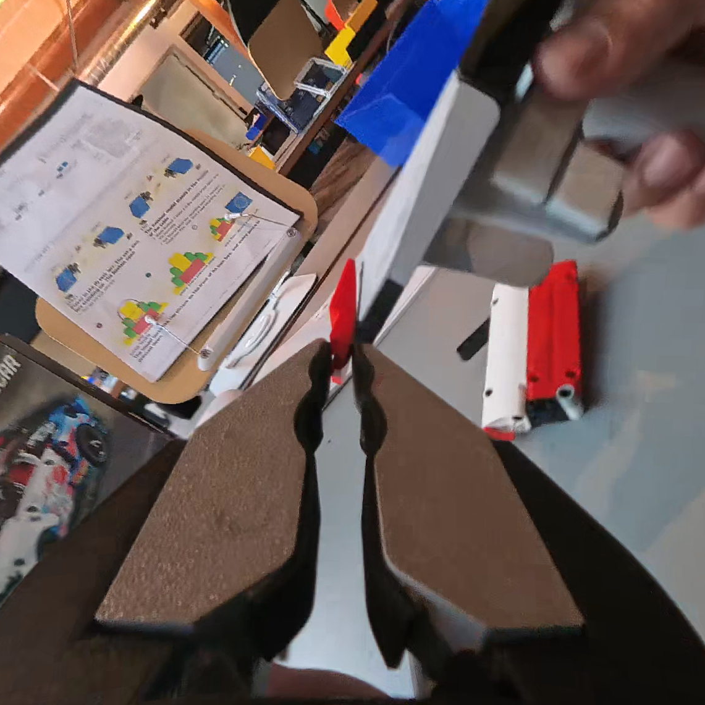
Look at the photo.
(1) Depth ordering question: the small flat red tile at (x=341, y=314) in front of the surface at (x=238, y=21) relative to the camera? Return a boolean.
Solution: true
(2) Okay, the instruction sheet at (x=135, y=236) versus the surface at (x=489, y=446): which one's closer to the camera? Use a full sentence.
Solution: From the camera's viewpoint, the closer of the instruction sheet at (x=135, y=236) and the surface at (x=489, y=446) is the surface at (x=489, y=446).
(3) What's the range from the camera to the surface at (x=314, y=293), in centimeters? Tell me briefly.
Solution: The depth of the surface at (x=314, y=293) is 68.6 centimeters.
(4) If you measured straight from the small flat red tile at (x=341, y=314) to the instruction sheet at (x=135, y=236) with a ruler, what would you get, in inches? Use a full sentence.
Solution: distance from the small flat red tile at (x=341, y=314) to the instruction sheet at (x=135, y=236) is roughly 23.5 inches
